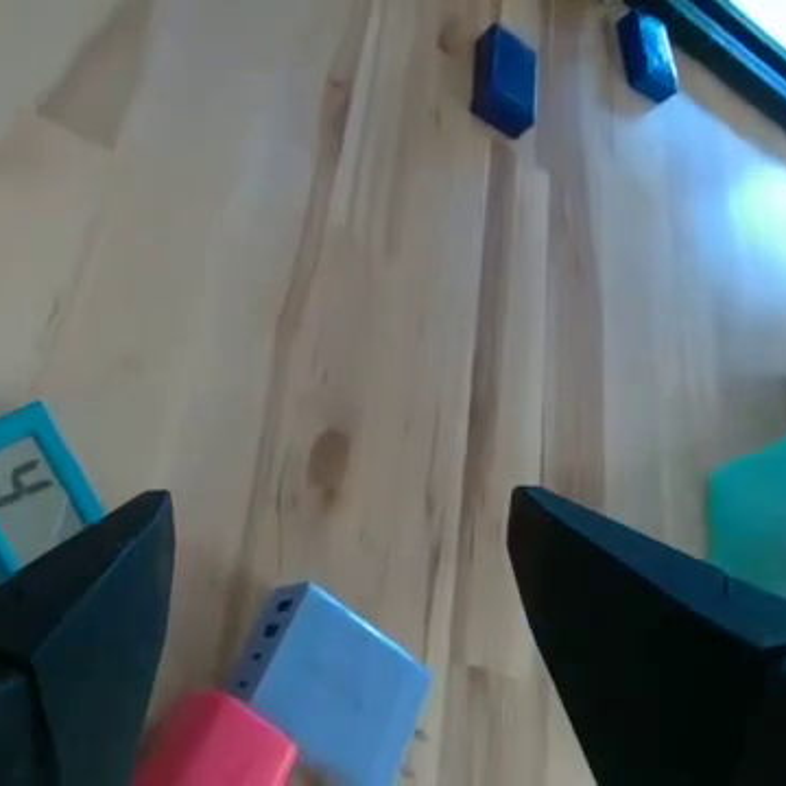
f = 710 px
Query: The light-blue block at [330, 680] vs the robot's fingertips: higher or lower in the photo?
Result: Lower.
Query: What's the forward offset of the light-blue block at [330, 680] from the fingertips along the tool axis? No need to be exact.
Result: 8 centimeters.
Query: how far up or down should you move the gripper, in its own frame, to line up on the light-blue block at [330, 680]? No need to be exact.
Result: Down: 10 centimeters.
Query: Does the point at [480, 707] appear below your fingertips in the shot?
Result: Yes.
